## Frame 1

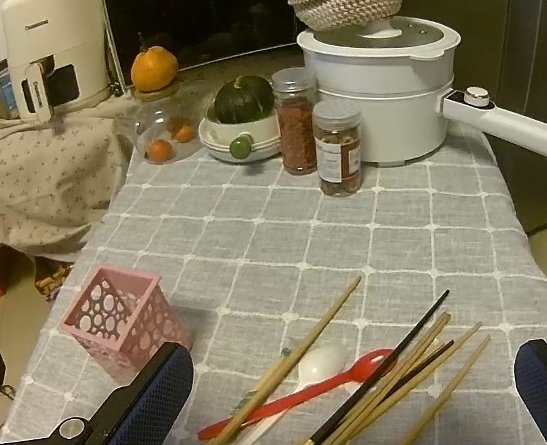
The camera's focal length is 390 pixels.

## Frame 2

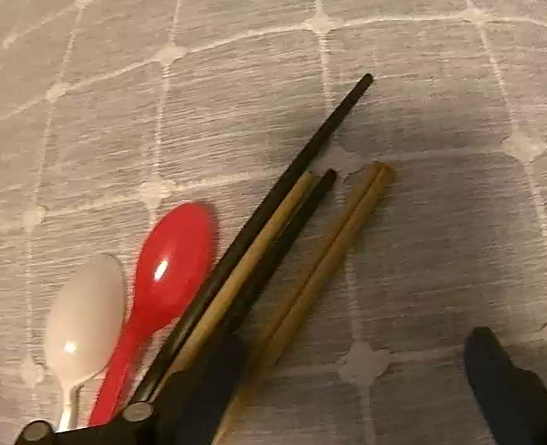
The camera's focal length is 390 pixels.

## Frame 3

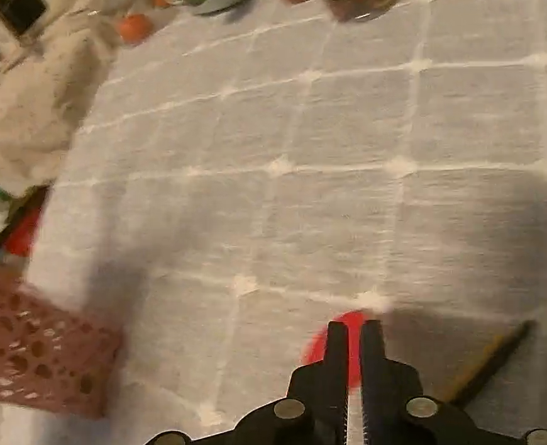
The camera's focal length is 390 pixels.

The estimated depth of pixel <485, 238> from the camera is 14.3 cm.
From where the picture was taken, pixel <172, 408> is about 19.3 cm away.
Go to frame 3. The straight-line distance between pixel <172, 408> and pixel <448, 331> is 15.0 cm.
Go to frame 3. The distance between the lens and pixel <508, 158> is 15.0 cm.
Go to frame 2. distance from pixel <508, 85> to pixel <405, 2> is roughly 6.1 cm
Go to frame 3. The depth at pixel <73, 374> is 20.9 cm.
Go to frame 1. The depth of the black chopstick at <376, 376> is 30.4 cm.
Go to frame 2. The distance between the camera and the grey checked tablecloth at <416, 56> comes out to 14.0 cm.
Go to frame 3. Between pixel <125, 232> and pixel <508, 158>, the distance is 25.7 cm.
